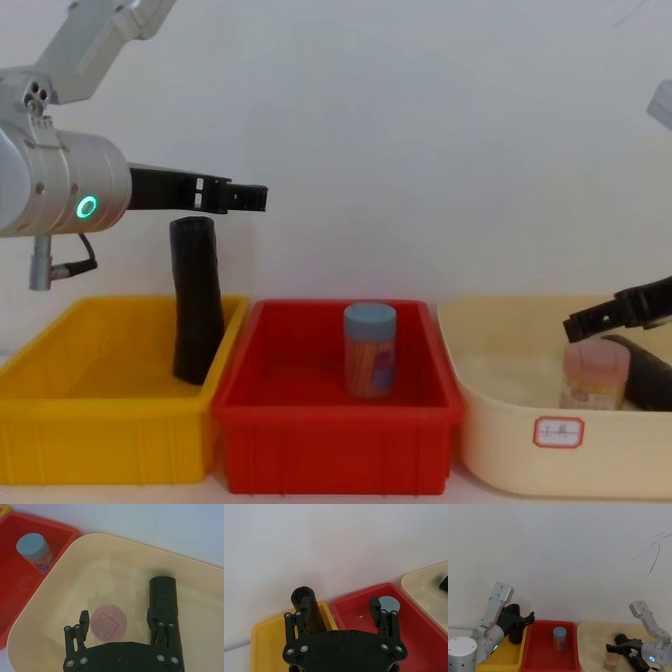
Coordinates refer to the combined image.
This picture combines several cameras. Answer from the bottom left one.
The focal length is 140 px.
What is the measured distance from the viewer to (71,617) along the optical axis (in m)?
0.270

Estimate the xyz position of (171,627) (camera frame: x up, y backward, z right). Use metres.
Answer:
(-0.041, -0.142, 0.061)

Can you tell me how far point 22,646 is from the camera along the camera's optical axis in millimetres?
199

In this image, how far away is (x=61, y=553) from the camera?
0.246m

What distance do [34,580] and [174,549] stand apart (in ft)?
0.945

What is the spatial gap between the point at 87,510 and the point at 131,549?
106 mm

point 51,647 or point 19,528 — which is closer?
point 51,647

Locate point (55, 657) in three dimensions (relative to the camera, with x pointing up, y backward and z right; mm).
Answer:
(-121, -239, -99)

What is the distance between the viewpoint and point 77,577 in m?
0.294

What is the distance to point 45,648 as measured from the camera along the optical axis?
0.241 metres

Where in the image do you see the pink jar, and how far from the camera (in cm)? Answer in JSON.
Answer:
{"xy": [108, 622], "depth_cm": 26.2}

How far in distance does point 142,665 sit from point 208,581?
8.76 inches

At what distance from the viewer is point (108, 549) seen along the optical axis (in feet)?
0.909

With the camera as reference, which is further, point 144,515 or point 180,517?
point 144,515

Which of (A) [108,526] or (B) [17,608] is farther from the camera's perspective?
(B) [17,608]

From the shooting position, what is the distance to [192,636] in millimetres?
246

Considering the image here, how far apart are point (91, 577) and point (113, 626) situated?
4.65 inches

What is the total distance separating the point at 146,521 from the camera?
21.4 cm
